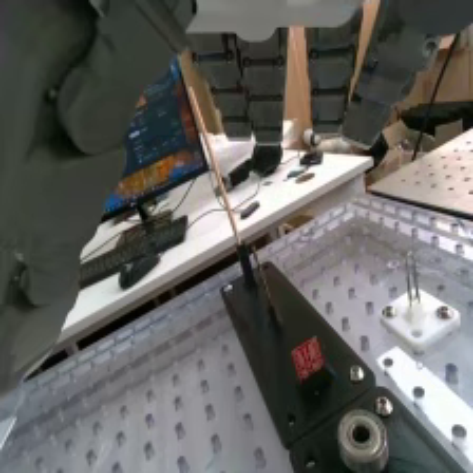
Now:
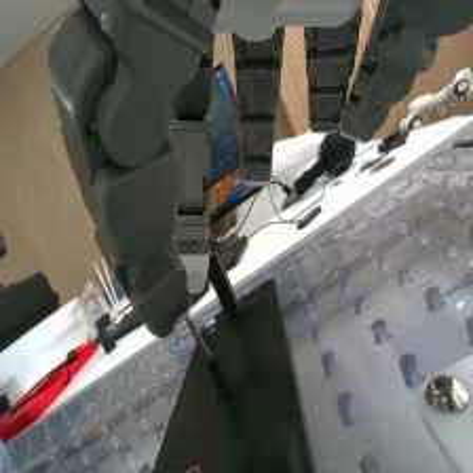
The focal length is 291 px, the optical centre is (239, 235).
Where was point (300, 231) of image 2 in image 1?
[244, 220]
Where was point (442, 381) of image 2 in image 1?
[388, 307]
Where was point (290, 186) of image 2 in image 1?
[225, 177]
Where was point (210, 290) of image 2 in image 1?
[161, 262]
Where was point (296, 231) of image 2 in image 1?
[240, 220]
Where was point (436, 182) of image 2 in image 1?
[362, 215]
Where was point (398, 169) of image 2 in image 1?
[318, 185]
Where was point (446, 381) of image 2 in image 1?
[390, 307]
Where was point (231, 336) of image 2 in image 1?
[256, 295]
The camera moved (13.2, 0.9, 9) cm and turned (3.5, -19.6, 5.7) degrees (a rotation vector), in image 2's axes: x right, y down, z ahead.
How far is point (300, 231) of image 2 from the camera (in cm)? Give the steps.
In image 1: (244, 220)
Lens distortion: small
Corrected for the turn = (244, 220) rotated by (-3.5, 19.6, -5.7) degrees = (347, 232)
Parallax in x = 347 - 300 = 47 px
Pixels from centre = 347 - 239 = 108 px
Depth = (focal length * move right - pixels from centre * move ahead) / parallax = (291 * 13.2 - 108 * 9) / 47 = (3841.2 - 972) / 47 = 2869.2 / 47 = 61.0 cm
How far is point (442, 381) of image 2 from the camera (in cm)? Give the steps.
In image 1: (388, 307)
Lens distortion: small, but non-square pixels can throw off triangulation
Depth: about 7.7 cm
